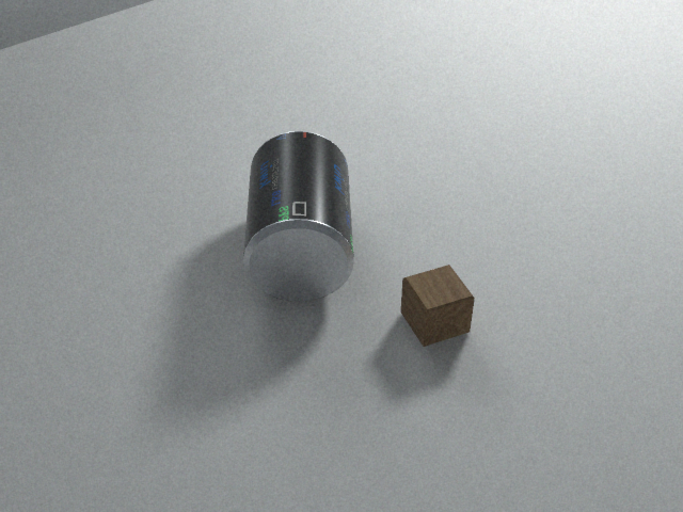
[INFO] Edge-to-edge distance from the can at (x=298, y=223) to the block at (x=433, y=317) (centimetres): 3.5 cm
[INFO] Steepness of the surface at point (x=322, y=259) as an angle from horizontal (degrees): 90 deg
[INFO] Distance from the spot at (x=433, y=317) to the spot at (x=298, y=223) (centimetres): 10.6 cm
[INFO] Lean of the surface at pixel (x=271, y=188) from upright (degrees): 61 deg
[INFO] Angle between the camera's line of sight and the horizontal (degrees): 42 deg
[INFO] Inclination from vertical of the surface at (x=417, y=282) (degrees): 90 deg
